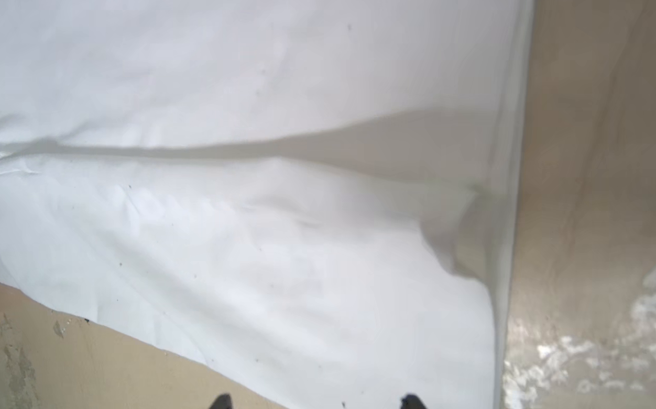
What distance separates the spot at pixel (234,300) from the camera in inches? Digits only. 8.5
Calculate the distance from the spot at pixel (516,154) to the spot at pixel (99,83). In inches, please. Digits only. 10.0
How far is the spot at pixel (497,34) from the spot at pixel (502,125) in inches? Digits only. 1.2
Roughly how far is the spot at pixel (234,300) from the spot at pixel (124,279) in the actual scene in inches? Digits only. 4.4
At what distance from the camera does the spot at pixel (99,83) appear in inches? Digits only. 9.3
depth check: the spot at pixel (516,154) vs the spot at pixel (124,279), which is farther spot at pixel (124,279)
